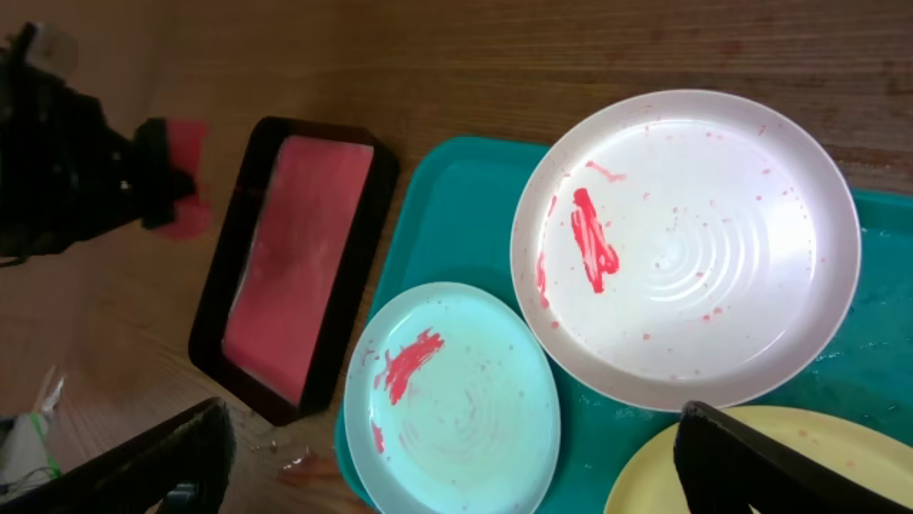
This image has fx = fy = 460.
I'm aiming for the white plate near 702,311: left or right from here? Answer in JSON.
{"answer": "right"}

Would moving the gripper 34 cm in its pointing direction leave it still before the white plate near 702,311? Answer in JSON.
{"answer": false}

